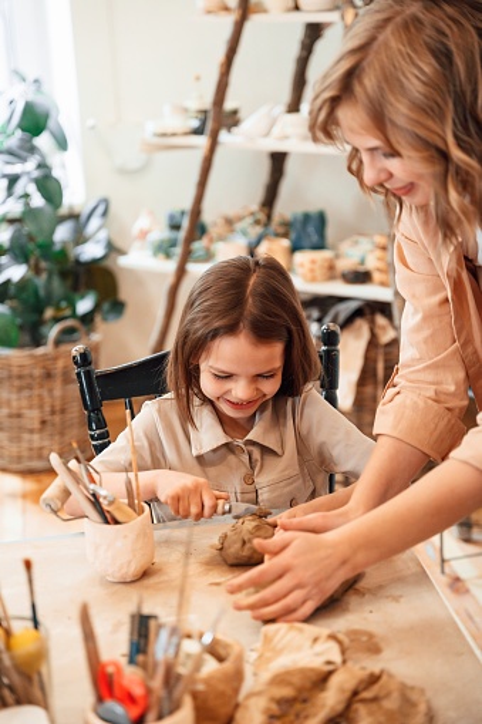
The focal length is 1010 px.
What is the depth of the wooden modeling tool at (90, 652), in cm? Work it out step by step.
Edges: (82, 604), (100, 699)
Real size parallel to the image plane ≈ 8.8 cm
Apparent size = √((100 − 82)² + (699 − 604)²) = 97 px
Distance from the camera = focal length × real size / apparent size = 1010 × 8.8 / 97 = 91.6 cm
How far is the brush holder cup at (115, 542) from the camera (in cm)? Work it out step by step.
Edges: (144, 505), (144, 573)
Real size parallel to the image plane ≈ 8.8 cm
Apparent size = 573 − 505 = 68 px
Distance from the camera = focal length × real size / apparent size = 1010 × 8.8 / 68 = 130.7 cm
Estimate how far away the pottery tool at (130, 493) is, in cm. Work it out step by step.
Edges: (127, 472), (132, 509)
Real size parallel to the image plane ≈ 5.0 cm
Apparent size = √((132 − 127)² + (509 − 472)²) = 37 px
Distance from the camera = focal length × real size / apparent size = 1010 × 5.0 / 37 = 136.5 cm
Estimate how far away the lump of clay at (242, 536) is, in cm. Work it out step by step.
Edges: (219, 536), (273, 535)
Real size parallel to the image plane ≈ 7.2 cm
Apparent size = √((273 − 219)² + (536 − 535)²) = 54 px
Distance from the camera = focal length × real size / apparent size = 1010 × 7.2 / 54 = 134.7 cm
